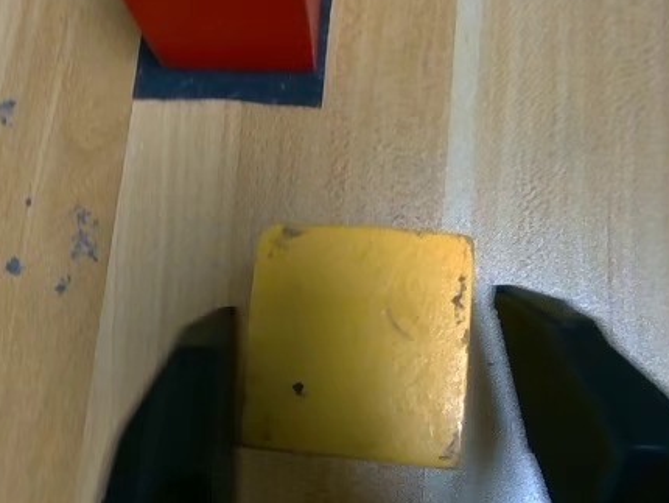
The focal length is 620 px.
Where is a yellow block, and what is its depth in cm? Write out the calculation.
Position in the image: (357, 368)
Opposite edges: (348, 457), (368, 227)
Span in the image = √((368 - 348)² + (457 - 227)²) = 231 px
True span ≈ 4.1 cm
Depth = focal length · true span / span in the image = 620 · 4.1 / 231 = 11.0 cm
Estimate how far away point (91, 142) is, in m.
0.160
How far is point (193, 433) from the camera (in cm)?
8.4
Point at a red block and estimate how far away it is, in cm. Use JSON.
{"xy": [218, 14], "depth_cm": 13.3}
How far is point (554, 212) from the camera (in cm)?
14.6
